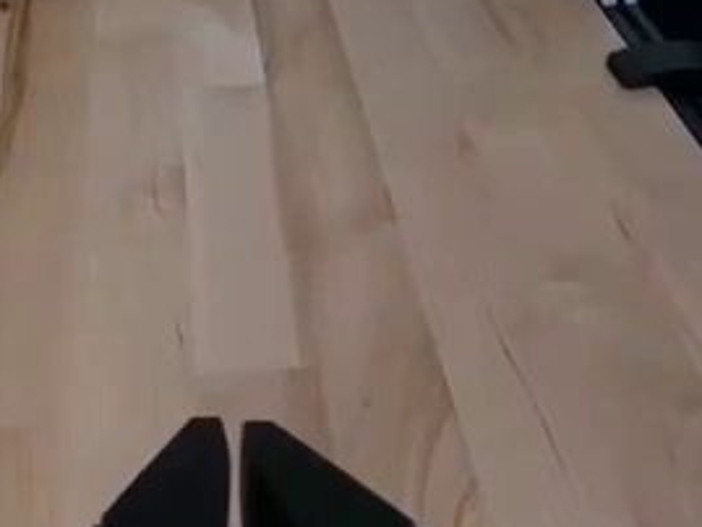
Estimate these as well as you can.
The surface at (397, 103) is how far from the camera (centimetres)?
About 46.5 centimetres from the camera.
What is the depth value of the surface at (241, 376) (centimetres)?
32.5 centimetres or so.
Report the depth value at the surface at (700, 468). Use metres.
0.321 metres from the camera.
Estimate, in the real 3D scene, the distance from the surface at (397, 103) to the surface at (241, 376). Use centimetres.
Around 20.0 centimetres.
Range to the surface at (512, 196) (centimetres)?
The surface at (512, 196) sits about 41.7 centimetres away.
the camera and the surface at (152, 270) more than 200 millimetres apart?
yep
